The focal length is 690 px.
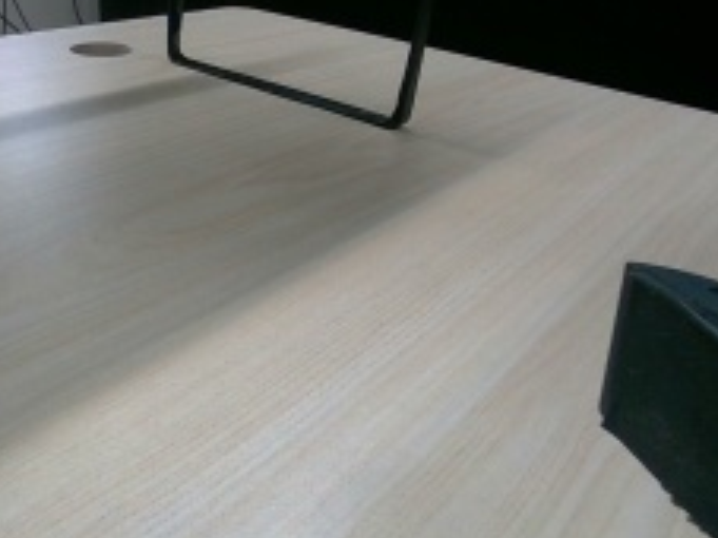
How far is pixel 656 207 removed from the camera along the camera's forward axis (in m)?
0.366

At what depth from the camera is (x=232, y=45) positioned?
1.846 feet

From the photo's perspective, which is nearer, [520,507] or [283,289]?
[520,507]

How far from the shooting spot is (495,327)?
25.0 cm

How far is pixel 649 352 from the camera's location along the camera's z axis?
0.302ft

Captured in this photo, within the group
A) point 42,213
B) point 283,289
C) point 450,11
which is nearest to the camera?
point 283,289

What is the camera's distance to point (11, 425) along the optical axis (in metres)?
0.172

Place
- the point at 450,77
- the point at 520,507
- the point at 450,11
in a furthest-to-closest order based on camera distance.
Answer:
the point at 450,11, the point at 450,77, the point at 520,507

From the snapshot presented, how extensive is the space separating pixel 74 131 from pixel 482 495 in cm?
28.9

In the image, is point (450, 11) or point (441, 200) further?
point (450, 11)

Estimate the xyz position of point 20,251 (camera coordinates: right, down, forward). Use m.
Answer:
(-0.129, -0.006, 0.246)

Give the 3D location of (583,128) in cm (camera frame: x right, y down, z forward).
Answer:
(14.0, -9.1, 46.6)

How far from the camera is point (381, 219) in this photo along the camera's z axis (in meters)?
0.312

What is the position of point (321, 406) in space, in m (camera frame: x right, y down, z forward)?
(-0.012, 0.039, 0.200)

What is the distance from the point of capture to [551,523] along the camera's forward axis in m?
0.179

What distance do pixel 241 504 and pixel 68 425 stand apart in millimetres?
53

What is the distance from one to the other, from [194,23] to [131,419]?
52.5 cm

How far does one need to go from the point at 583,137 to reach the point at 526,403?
0.903 ft

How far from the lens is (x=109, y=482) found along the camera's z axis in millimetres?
163

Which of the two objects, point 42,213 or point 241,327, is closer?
point 241,327

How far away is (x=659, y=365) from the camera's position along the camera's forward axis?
0.298 feet

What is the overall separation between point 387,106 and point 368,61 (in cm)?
12.1

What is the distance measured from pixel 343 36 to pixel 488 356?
47.4cm
